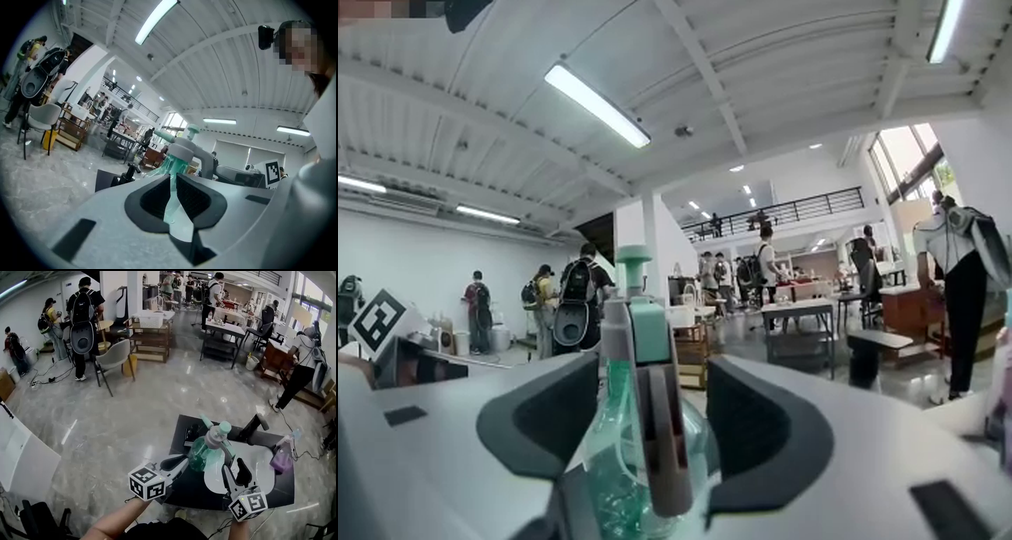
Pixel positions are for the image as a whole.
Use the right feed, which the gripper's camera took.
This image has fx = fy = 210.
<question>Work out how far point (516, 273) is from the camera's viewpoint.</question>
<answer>approximately 4.12 m</answer>
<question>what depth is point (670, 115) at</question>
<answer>approximately 1.96 m</answer>
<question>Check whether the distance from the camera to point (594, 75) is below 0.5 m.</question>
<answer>no</answer>
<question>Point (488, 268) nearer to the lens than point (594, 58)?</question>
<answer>no</answer>
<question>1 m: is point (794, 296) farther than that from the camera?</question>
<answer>yes</answer>
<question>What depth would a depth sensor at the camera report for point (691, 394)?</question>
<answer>approximately 1.99 m</answer>
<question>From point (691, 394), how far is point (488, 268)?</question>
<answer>approximately 4.71 m</answer>
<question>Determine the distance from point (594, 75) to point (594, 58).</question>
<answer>approximately 0.17 m</answer>
